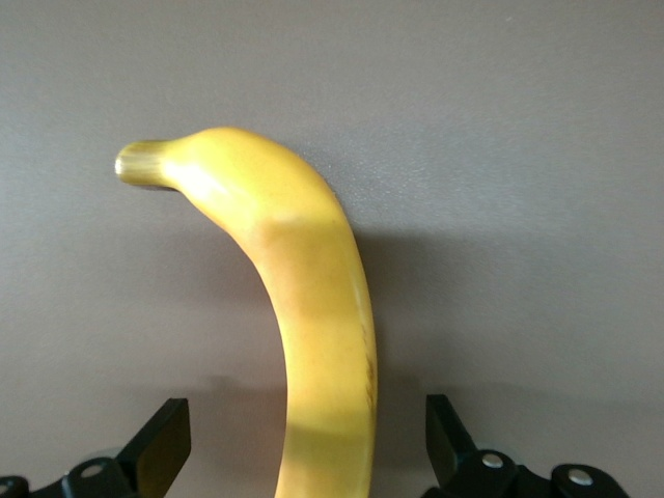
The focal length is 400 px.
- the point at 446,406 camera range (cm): 14
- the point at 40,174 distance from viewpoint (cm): 17
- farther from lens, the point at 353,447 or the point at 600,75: point at 600,75
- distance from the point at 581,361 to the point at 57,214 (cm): 23
